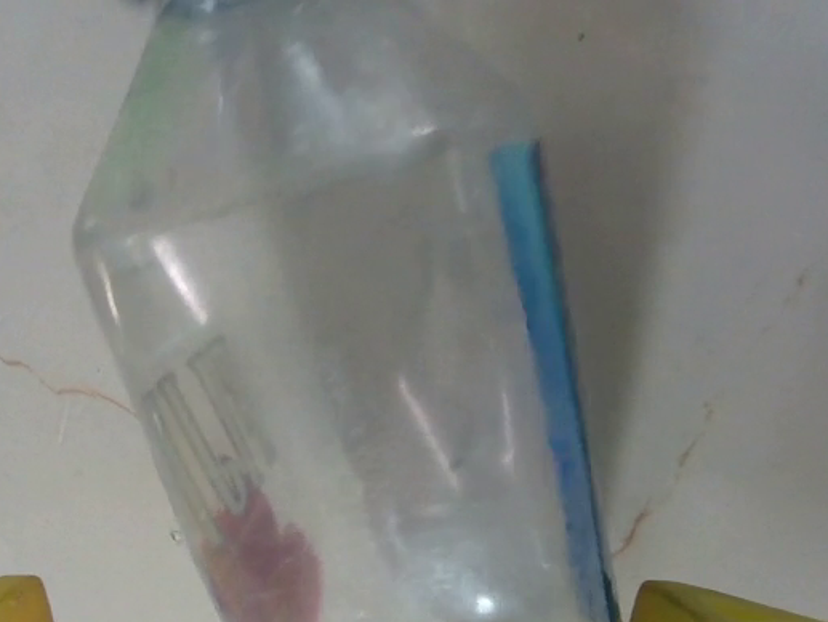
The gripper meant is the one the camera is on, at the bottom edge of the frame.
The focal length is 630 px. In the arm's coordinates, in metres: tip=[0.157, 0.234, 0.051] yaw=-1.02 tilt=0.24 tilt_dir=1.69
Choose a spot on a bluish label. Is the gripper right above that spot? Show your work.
Bluish label: at (514, 161)
Where the gripper would land: (376, 498)
Offset right in the picture ≈ 0.020 m
Offset up in the picture ≈ 0.063 m
Picture right, in the arm's axes = (cos(yaw), sin(yaw)) = (cos(-1.02), sin(-1.02)) = (0.523, -0.852)
Picture up, in the arm's axes = (-sin(yaw), cos(yaw)) = (0.852, 0.523)
Move = offset right × picture right + offset up × picture up = 0.020 × (0.523, -0.852) + 0.063 × (0.852, 0.523) = (0.064, 0.016) m
Target = tip + move = (0.157, 0.234) + (0.064, 0.016) = (0.221, 0.250) m
Length of the move = √(0.064² + 0.016²) = 0.066 m
Lined up (within 0.02 m)? 0.066 ≥ 0.02, so no
